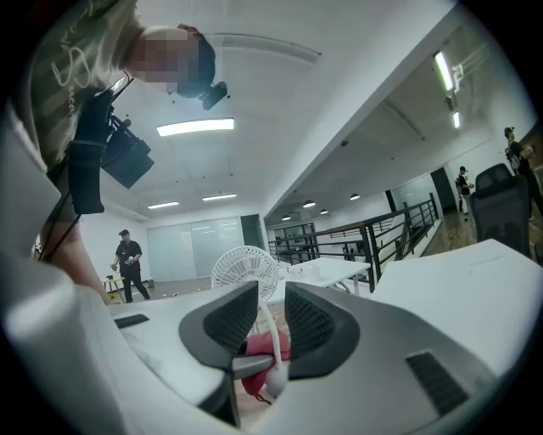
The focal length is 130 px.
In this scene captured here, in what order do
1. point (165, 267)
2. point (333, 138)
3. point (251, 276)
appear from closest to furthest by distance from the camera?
point (251, 276) → point (333, 138) → point (165, 267)

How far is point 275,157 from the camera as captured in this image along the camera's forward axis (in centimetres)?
338.1

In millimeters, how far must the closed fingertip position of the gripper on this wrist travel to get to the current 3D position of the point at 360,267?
799

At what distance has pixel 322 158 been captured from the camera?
1888 millimetres

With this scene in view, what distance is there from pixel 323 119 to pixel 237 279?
83.78 inches

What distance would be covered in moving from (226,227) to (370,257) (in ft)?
15.787

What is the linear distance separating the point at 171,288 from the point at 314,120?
17.668 ft

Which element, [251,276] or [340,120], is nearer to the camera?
[251,276]

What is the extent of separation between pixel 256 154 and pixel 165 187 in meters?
3.622

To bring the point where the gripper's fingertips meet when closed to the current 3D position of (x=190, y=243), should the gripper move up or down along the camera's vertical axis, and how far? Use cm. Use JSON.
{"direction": "down", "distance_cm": 105.5}

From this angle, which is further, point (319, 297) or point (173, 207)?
point (173, 207)

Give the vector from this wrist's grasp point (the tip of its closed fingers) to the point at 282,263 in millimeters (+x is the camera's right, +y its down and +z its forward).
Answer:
(431, 1626, 4139)

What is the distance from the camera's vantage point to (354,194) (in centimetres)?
534.0

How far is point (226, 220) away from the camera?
16.715 feet

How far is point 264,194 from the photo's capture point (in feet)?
16.757

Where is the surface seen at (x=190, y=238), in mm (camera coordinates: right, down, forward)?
(-3168, 912, 4531)

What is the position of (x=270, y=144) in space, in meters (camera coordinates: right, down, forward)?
(-0.012, -1.955, 3.242)

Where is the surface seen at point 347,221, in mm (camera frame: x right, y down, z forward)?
(3951, 313, 6001)

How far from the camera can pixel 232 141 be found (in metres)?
2.870

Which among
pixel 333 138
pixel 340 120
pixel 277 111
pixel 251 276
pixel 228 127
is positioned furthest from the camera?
pixel 277 111

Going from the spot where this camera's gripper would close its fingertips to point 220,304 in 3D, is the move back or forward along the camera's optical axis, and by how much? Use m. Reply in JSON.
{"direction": "back", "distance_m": 0.057}

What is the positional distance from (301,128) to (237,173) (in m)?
2.958

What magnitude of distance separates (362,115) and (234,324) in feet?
6.128

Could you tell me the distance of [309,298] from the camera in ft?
0.252

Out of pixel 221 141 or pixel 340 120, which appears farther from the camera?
pixel 221 141

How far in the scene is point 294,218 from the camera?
21.754ft

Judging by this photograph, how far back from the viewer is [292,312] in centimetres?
9.0
